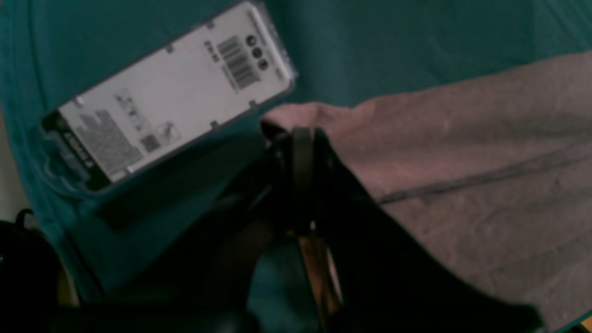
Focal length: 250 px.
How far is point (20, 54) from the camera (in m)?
0.14
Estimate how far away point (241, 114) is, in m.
0.13
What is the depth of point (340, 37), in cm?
13.9
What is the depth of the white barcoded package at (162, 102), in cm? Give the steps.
Actual size: about 12.9 cm
Endpoints: (62, 158), (279, 38)
Apparent size = sqrt((279 - 62)^2 + (158 - 38)^2) = 248 px
Depth = focal length * actual size / apparent size = 250 * 12.9 / 248 = 13.0 cm
